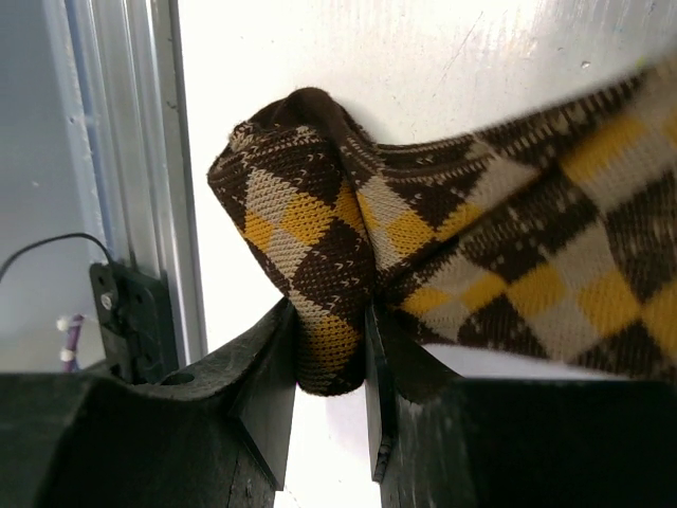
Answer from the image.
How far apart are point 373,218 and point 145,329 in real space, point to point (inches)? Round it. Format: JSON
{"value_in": 8}
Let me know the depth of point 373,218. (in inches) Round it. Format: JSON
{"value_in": 5}
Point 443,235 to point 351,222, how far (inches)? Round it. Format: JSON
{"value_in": 1}
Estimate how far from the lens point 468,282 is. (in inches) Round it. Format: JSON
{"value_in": 5}
